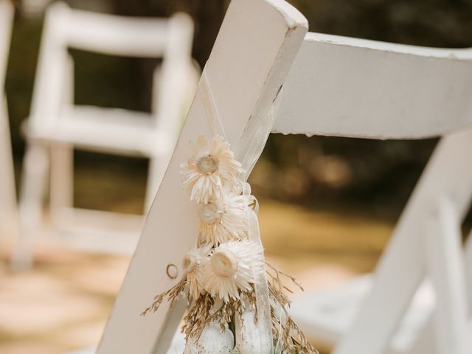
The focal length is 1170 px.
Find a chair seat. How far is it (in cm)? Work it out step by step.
Location: (103, 130)
Edges: (28, 125), (169, 138)
Span in the image = sqrt((169 - 28)^2 + (138 - 125)^2) = 142 px
Real span: about 41.8 cm
Depth = focal length * real span / span in the image = 1170 * 41.8 / 142 = 344.4 cm
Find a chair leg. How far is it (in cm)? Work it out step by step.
Location: (30, 204)
Edges: (21, 269), (37, 145)
Span in the image = sqrt((37 - 21)^2 + (269 - 145)^2) = 125 px
Real span: about 38.4 cm
Depth = focal length * real span / span in the image = 1170 * 38.4 / 125 = 359.4 cm
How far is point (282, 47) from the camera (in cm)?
86.0
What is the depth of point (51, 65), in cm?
360.8
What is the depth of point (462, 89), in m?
1.135
